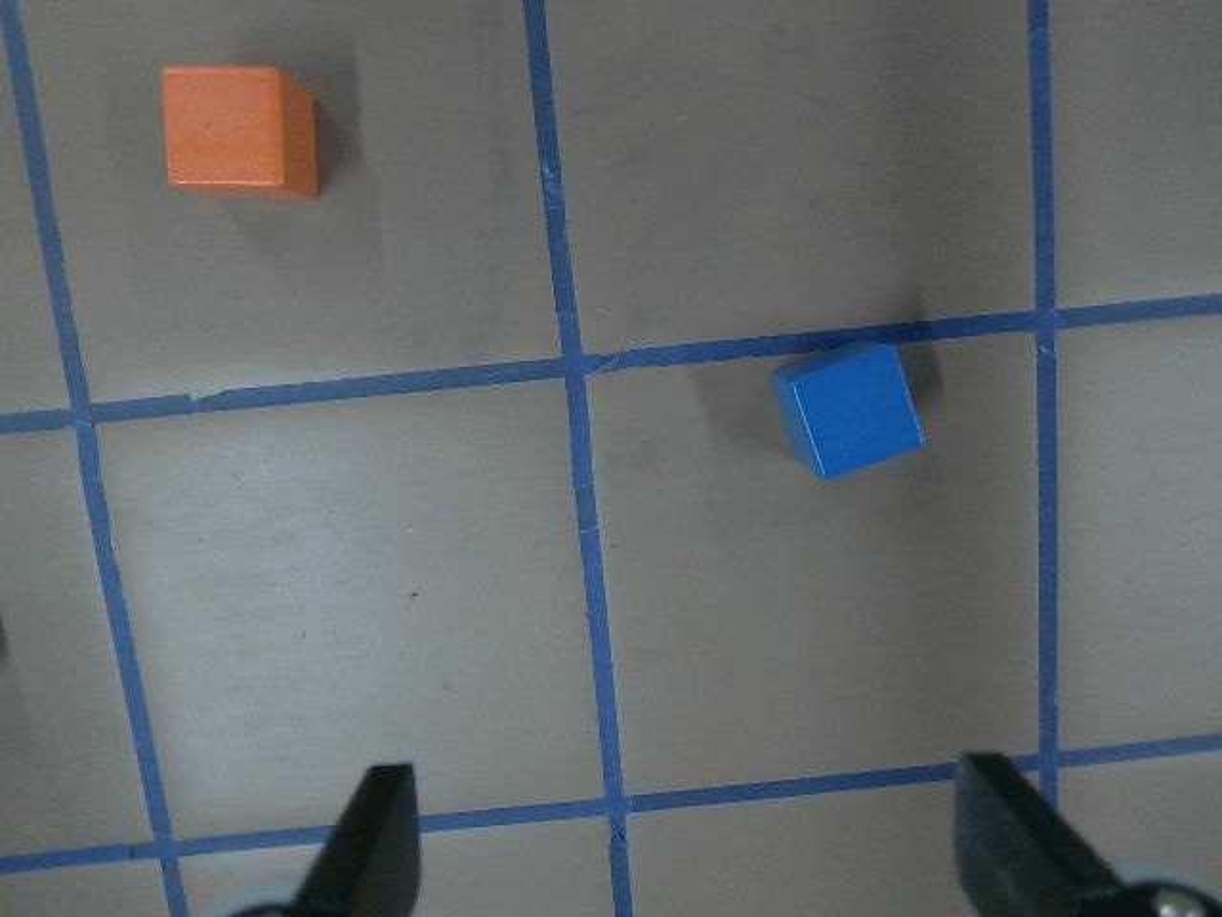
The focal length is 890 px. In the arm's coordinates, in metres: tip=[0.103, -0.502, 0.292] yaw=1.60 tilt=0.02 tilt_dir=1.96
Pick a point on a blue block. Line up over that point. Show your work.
Blue block: pixel (846, 402)
Where the gripper would land: (627, 512)
Error right in the picture ≈ 0.098 m
Error up in the picture ≈ 0.055 m
Picture right, in the arm's axes = (cos(yaw), sin(yaw)) = (cos(1.60), sin(1.60)) = (-0.029, 1.000)
Picture up, in the arm's axes = (-sin(yaw), cos(yaw)) = (-1.000, -0.029)
Move = error right · picture right + error up · picture up = 0.098 · (-0.029, 1.000) + 0.055 · (-1.000, -0.029) = (-0.058, 0.096) m
Target = tip + move = (0.103, -0.502) + (-0.058, 0.096) = (0.045, -0.406) m
Length of the move = √((-0.058)² + 0.096²) = 0.112 m
Lined up before the move (within 0.02 m)? 0.112 ≥ 0.02, so no
